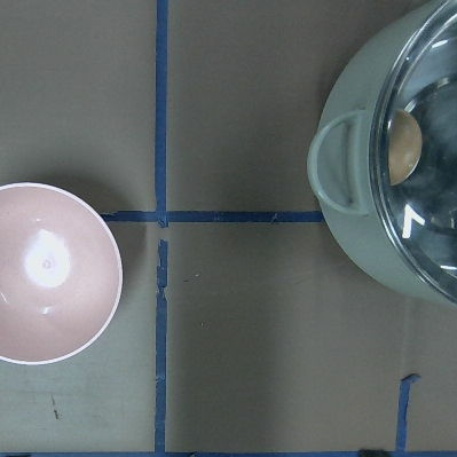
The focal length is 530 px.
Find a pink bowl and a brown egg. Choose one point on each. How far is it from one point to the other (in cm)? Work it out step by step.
Pink bowl: at (30, 277), depth ≈ 49.0 cm
Brown egg: at (404, 149), depth ≈ 40.8 cm
Difference in the image plane ≈ 32.3 cm
Depth difference = 49.0 - 40.8 = 8.2 cm
Straight-line distance = sqrt(difference in the image plane^2 + depth difference^2) = sqrt(32.3^2 + 8.2^2) = 33.3 cm
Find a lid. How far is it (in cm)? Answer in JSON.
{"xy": [442, 123], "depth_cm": 44.5}
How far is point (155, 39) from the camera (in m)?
0.462
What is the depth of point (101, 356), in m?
0.509
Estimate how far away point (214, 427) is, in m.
0.521
